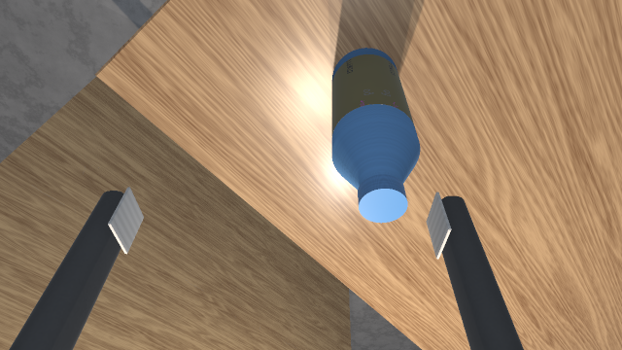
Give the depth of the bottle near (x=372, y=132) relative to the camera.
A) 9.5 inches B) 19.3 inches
A
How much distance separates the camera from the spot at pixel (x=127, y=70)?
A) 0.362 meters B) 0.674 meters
A
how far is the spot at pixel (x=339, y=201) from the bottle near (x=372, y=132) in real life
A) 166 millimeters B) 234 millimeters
B
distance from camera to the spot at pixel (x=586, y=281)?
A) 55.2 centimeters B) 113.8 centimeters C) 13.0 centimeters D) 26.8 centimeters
A
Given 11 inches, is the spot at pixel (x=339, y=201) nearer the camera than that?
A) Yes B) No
B
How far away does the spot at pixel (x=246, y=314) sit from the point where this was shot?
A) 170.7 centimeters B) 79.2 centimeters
B
